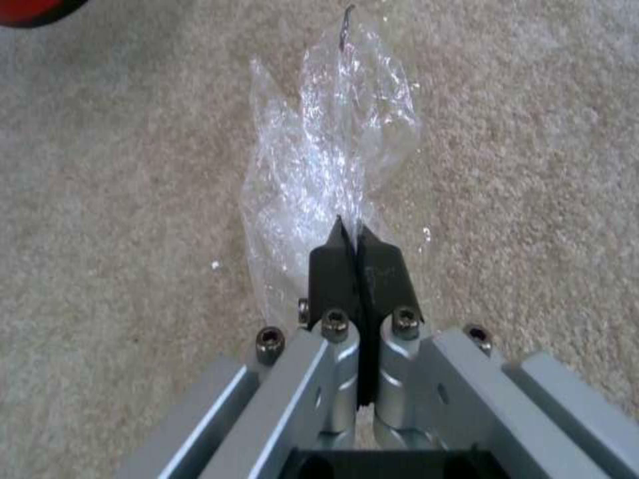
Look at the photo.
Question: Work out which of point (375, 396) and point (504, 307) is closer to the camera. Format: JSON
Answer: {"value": "point (375, 396)"}

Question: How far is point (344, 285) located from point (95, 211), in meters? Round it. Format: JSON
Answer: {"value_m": 0.19}

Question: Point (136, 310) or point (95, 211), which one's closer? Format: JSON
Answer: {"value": "point (136, 310)"}

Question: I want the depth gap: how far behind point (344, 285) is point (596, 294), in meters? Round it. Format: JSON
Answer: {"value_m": 0.06}

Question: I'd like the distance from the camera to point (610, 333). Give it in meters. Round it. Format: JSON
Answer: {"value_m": 0.16}

